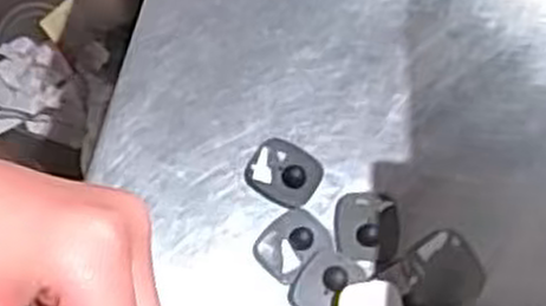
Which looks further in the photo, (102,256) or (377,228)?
(377,228)

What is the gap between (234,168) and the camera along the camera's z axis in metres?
0.63

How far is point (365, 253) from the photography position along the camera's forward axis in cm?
61.3

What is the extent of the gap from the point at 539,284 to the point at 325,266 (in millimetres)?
134

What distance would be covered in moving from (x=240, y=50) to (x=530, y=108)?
203 mm

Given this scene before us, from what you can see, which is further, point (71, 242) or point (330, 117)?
point (330, 117)

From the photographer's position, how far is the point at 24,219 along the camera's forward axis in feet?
0.75

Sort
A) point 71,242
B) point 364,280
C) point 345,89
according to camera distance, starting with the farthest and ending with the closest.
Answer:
point 345,89 > point 364,280 > point 71,242

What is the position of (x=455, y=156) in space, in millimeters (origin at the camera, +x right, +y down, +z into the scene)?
(123, 3, 654)

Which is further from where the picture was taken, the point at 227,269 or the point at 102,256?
the point at 227,269

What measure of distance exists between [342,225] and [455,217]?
0.248ft

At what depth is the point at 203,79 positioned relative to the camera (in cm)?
65.3

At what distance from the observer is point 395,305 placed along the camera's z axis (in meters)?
0.59

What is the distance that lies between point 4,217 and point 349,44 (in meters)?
0.47

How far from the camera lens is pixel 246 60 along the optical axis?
0.66 metres

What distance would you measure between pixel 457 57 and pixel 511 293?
0.17 meters

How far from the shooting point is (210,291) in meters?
0.60

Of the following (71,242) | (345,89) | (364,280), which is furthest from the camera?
(345,89)

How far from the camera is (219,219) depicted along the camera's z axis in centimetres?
61.9

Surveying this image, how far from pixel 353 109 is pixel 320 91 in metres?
0.03

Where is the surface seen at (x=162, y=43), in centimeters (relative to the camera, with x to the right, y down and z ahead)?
(-7.9, -7.8, 66.0)

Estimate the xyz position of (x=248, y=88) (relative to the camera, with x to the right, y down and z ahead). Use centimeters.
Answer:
(-1.7, -4.5, 65.0)

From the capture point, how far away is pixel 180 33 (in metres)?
0.67
